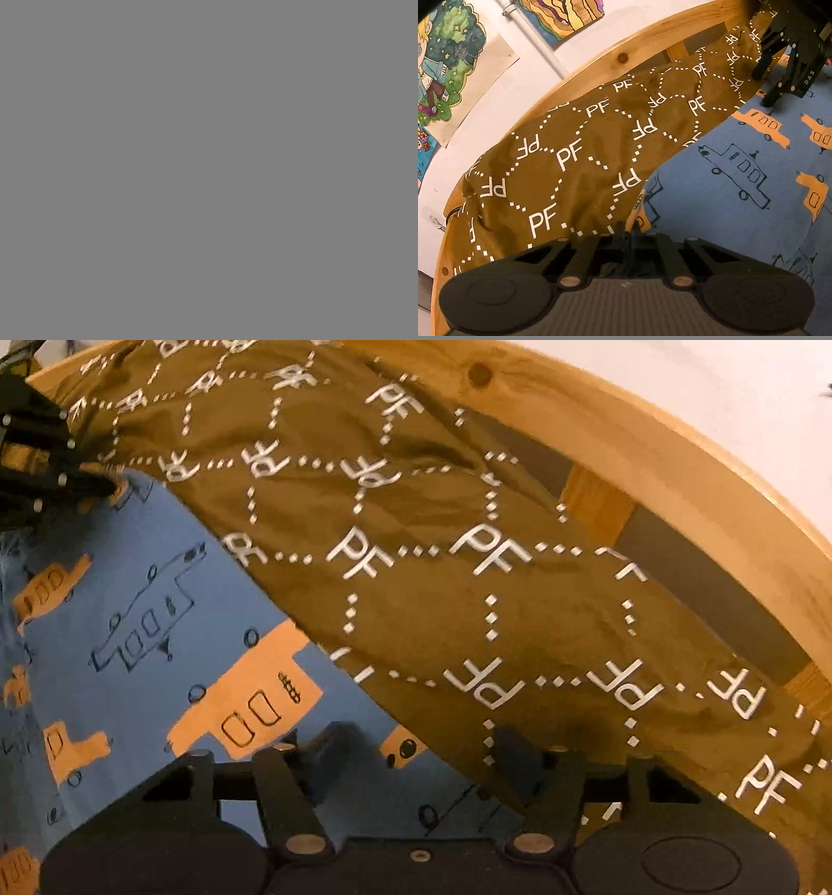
Query: What distance is the blue car-print sheet at (741, 197) from the camera at (inches)? Reply in plain English.
Result: Around 6.6 in.
Query: What distance is point (735, 56) from the camera at (inches)? Reply in plain English.
Result: Around 10.8 in.
Query: What distance is point (629, 176) from the camera at (inches)? Reply in plain English.
Result: Around 8.1 in.
Query: What distance is point (470, 222) from the camera at (inches)? Reply in plain English.
Result: Around 5.7 in.
Query: What distance is point (698, 231) from the camera at (inches)? Reply in plain English.
Result: Around 6.4 in.
Query: What distance is point (745, 306) from the camera at (inches)? Reply in plain English.
Result: Around 1.6 in.
Query: How far does the camera sit from point (583, 272) (inches)? Reply in plain English.
Result: Point (583, 272) sits about 2.6 in away.
